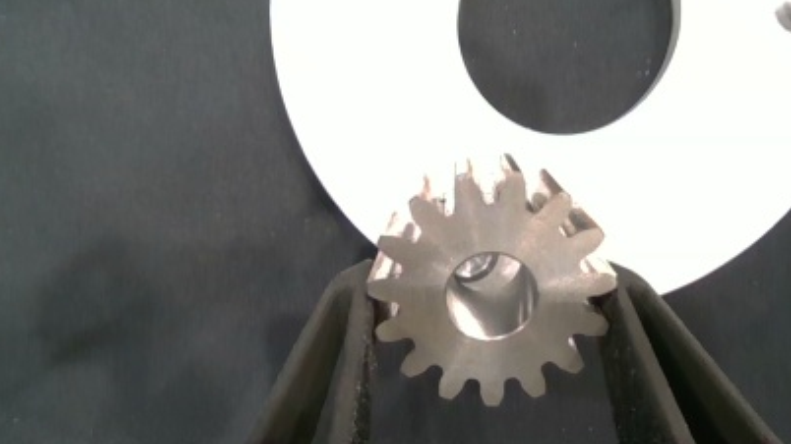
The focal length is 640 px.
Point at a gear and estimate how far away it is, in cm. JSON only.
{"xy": [496, 299], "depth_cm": 11.4}
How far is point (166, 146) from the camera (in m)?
0.165
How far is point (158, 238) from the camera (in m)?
0.171
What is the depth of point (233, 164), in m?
0.165
